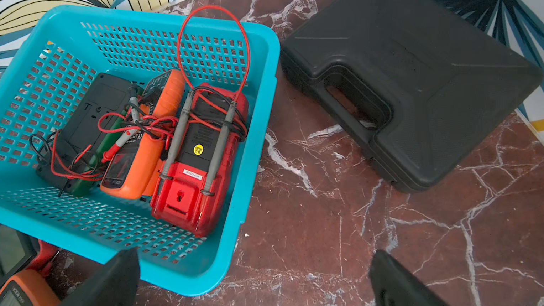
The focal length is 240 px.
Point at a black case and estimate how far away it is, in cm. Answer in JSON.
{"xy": [432, 78], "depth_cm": 27.1}
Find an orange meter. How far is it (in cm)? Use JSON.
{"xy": [131, 176], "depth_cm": 27.6}
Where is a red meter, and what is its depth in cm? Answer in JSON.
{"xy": [8, 247], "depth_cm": 31.6}
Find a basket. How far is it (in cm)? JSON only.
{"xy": [81, 42], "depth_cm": 38.0}
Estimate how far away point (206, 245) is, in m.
0.269
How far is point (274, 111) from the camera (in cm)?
35.8
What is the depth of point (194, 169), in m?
0.291
